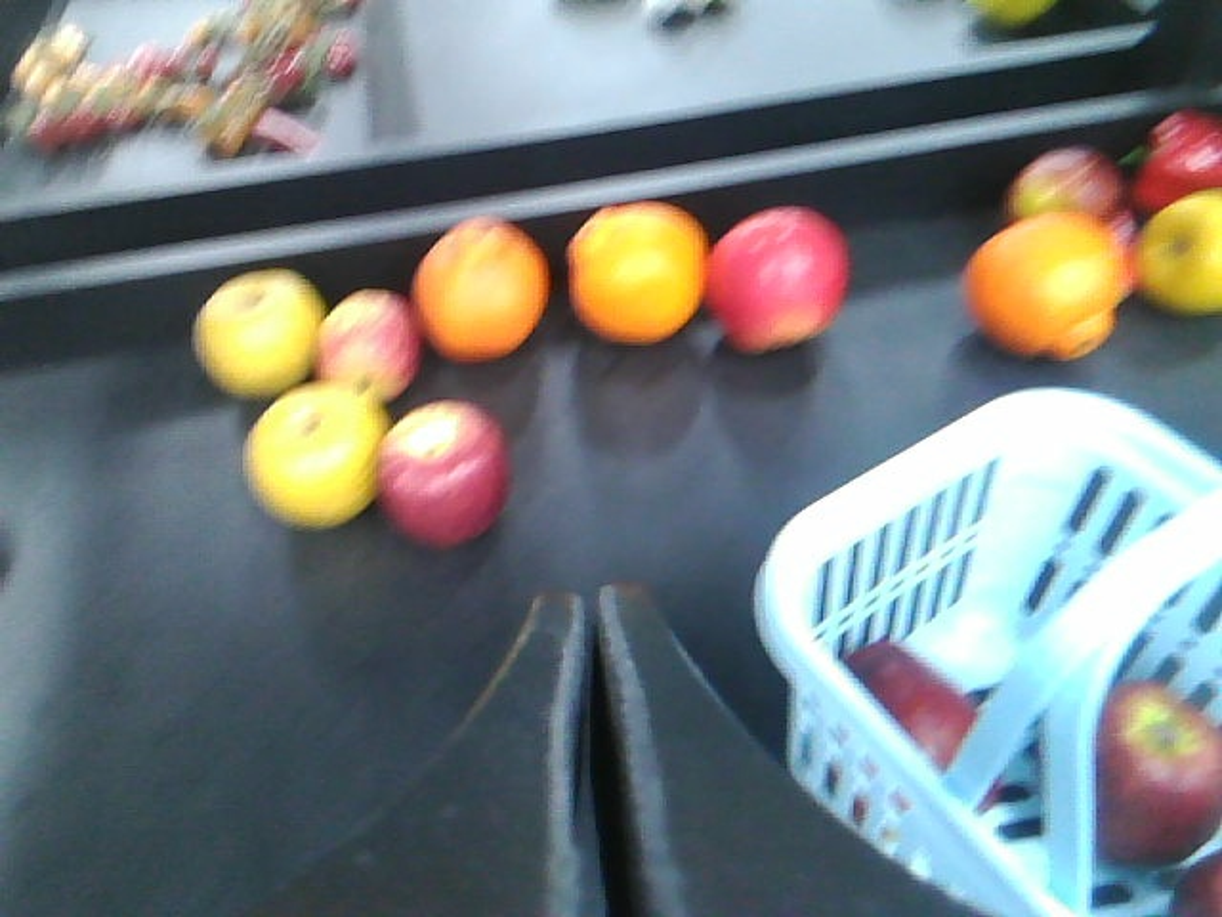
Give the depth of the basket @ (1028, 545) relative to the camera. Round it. It's roughly 0.47 m from the lens.
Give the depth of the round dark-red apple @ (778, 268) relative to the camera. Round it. It's roughly 0.62 m from the lens.
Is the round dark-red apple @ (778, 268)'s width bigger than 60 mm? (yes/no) yes
